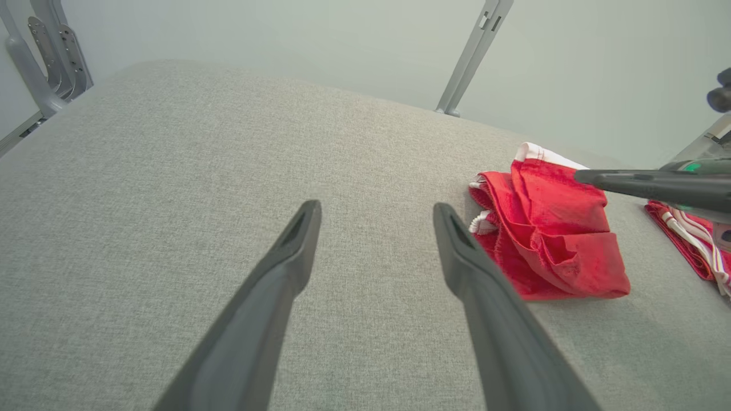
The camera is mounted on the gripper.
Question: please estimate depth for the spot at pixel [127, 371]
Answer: The z-distance from the camera to the spot at pixel [127, 371] is 15.6 centimeters.

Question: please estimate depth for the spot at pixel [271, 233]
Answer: The z-distance from the camera to the spot at pixel [271, 233] is 23.4 centimeters.

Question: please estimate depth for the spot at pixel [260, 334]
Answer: The z-distance from the camera to the spot at pixel [260, 334] is 6.2 centimeters.

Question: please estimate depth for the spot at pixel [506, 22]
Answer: The z-distance from the camera to the spot at pixel [506, 22] is 65.3 centimeters.

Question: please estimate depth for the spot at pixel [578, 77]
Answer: The z-distance from the camera to the spot at pixel [578, 77] is 74.6 centimeters.

